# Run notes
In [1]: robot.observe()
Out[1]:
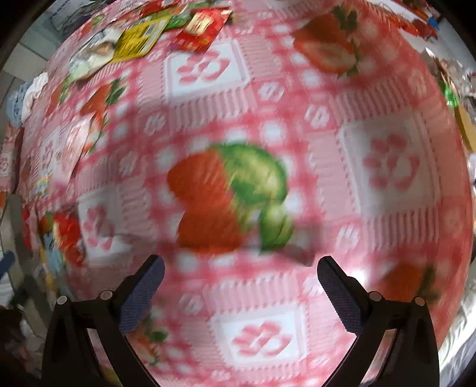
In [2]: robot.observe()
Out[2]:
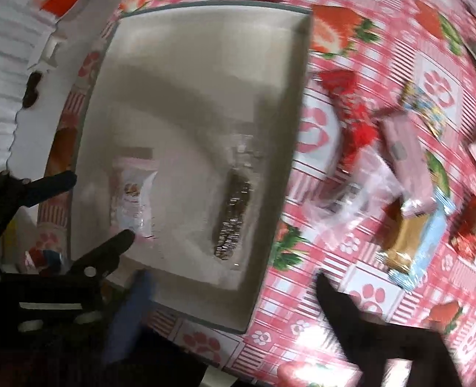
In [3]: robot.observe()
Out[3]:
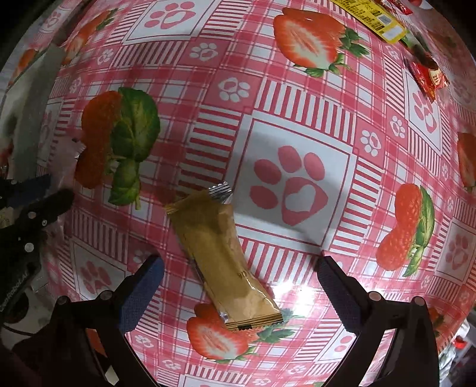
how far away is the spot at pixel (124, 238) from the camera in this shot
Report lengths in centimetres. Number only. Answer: 13.2
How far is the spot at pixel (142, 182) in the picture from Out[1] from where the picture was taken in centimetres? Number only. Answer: 19.0
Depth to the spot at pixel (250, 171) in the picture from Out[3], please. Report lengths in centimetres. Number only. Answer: 12.3
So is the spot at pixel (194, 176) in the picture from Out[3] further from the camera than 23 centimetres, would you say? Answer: No
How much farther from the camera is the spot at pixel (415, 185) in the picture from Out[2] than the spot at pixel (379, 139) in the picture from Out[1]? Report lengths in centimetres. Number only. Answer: 3.8
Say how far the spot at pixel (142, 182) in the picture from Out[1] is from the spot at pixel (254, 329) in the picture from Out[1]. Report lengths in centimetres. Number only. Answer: 21.3
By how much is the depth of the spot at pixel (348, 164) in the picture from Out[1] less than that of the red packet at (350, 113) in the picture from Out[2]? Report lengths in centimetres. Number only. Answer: 4.5
